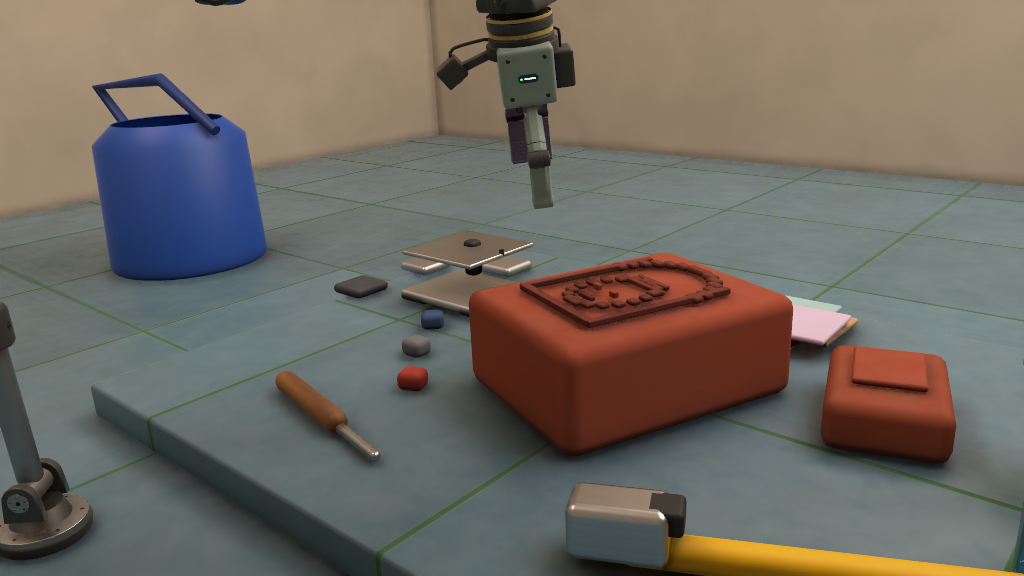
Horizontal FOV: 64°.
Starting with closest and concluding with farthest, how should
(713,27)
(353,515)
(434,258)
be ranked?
(353,515) < (434,258) < (713,27)

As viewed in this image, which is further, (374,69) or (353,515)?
(374,69)

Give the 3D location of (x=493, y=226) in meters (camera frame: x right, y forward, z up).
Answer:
(-0.047, 2.108, 0.157)

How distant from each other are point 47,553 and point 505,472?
1.597ft

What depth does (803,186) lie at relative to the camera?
7.840ft

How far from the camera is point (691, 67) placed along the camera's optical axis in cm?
282.7

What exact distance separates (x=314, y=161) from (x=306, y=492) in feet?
8.121

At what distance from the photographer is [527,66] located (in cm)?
76.5

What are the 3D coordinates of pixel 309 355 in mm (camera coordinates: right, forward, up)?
(-300, 1226, -100)

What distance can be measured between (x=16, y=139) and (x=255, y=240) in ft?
3.570

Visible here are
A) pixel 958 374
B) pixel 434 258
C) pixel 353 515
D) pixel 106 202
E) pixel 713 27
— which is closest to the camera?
pixel 353 515

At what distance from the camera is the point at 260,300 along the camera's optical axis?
1633mm

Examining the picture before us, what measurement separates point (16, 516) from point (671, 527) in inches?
26.47

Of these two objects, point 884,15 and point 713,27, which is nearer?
point 884,15

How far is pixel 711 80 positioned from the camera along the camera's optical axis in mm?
2792

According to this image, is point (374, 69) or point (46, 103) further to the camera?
point (374, 69)

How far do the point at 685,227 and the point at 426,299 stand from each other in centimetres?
85.8

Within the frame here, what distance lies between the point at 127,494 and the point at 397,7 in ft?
9.265

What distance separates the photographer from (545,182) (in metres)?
0.785

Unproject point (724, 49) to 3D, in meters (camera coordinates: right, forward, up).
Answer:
(0.701, 2.732, 0.787)

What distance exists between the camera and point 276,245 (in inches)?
79.72

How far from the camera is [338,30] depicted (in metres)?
3.230

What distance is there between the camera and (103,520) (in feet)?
3.045
